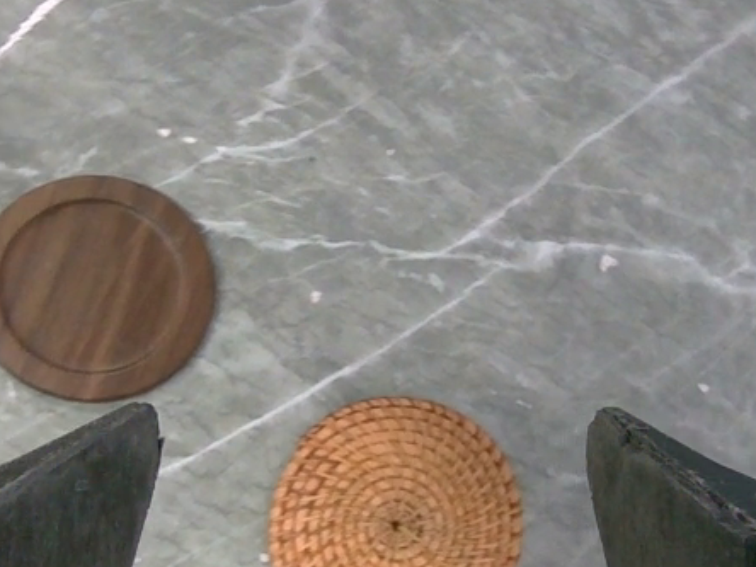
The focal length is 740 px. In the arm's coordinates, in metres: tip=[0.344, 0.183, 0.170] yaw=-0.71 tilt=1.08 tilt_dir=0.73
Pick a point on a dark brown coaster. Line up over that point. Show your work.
Dark brown coaster: pixel (92, 274)
Where the gripper would land: (296, 449)
Offset right in the image ≈ -0.082 m
Offset up in the image ≈ 0.066 m
Image right, in the arm's axes = (cos(yaw), sin(yaw)) = (cos(-0.71), sin(-0.71)) = (0.758, -0.652)
Image up, in the arm's axes = (-sin(yaw), cos(yaw)) = (0.652, 0.758)
Move = offset right × image right + offset up × image up = -0.082 × (0.758, -0.652) + 0.066 × (0.652, 0.758) = (-0.019, 0.103) m
Target = tip + move = (0.344, 0.183) + (-0.019, 0.103) = (0.325, 0.286) m
Distance to move = √((-0.019)² + 0.103²) = 0.105 m
Lined up before the move (within 0.02 m)? 0.105 ≥ 0.02, so no
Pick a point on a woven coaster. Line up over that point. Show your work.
Woven coaster: pixel (394, 538)
Where the gripper would land: (296, 449)
Offset right in the image ≈ 0.040 m
Offset up in the image ≈ -0.036 m
Image right, in the arm's axes = (cos(yaw), sin(yaw)) = (cos(-0.71), sin(-0.71)) = (0.758, -0.652)
Image up, in the arm's axes = (-sin(yaw), cos(yaw)) = (0.652, 0.758)
Move = offset right × image right + offset up × image up = 0.040 × (0.758, -0.652) + (-0.036) × (0.652, 0.758) = (0.007, -0.053) m
Target = tip + move = (0.344, 0.183) + (0.007, -0.053) = (0.351, 0.130) m
Distance to move = √(0.007² + (-0.053)²) = 0.053 m
Lined up before the move (within 0.02 m)? 0.053 ≥ 0.02, so no
